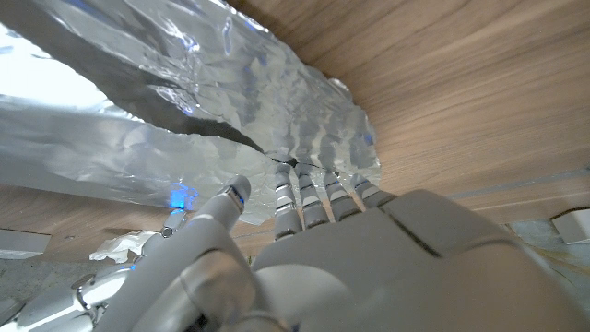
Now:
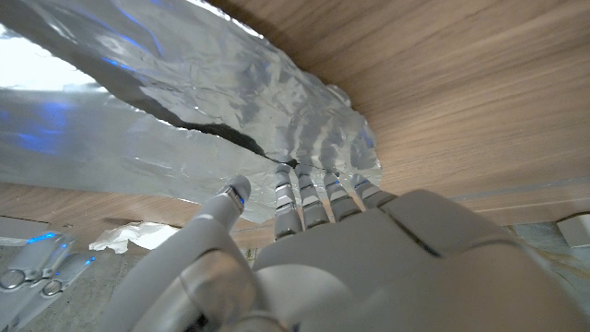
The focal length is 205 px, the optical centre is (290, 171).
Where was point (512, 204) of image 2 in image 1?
[506, 201]
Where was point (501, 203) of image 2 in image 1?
[497, 200]
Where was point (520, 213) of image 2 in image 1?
[515, 211]
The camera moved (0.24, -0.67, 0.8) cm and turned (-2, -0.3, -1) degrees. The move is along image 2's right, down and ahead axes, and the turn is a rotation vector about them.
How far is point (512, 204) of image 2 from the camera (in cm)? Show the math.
Match in image 1: (506, 201)
Lens distortion: small
Without the rotation = (506, 201) rotated by (2, 0.3, 1) degrees = (507, 198)
Shift in y = 198 - 204 = -6 px, too small to triangulate
Depth by eye ~ 27.8 cm
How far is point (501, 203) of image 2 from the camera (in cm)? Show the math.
Match in image 1: (497, 200)
Lens distortion: small
Without the rotation = (497, 200) rotated by (2, 0.3, 1) degrees = (498, 196)
Shift in y = 196 - 203 = -7 px, too small to triangulate
Depth by eye ~ 27.4 cm
